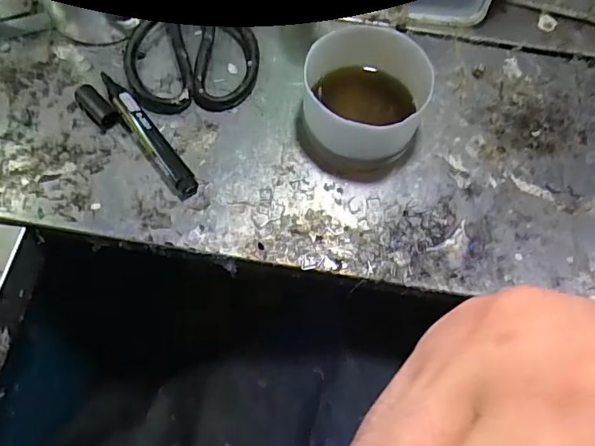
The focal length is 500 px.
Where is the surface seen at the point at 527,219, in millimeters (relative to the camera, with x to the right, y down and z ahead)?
(177, -3, 376)

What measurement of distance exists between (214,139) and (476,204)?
0.211m

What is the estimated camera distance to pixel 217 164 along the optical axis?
386 millimetres

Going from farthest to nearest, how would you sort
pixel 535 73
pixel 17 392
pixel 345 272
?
pixel 17 392
pixel 535 73
pixel 345 272

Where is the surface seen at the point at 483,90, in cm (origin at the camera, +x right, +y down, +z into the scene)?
(16.1, -11.5, 42.5)

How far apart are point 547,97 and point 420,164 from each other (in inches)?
5.48

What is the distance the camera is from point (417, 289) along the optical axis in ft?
1.174

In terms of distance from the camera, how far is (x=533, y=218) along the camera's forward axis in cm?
37.6

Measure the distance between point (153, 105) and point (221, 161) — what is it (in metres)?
0.073

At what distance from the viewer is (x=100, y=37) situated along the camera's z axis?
16.68 inches

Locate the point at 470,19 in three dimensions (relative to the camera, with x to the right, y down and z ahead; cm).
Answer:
(15.9, -18.7, 45.2)

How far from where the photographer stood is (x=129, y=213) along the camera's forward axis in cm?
36.7

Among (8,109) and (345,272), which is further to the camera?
(8,109)

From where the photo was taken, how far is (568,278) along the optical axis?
362 millimetres

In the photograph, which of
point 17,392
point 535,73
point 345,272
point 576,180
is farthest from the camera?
point 17,392

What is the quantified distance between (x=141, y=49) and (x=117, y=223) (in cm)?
15.9

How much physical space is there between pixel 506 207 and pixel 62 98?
361mm

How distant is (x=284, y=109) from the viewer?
409mm

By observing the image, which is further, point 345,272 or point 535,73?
point 535,73

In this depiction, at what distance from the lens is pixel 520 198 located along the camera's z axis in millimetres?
385

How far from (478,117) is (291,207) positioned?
17.9cm

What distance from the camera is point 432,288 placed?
35.3cm

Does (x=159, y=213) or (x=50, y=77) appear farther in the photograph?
(x=50, y=77)
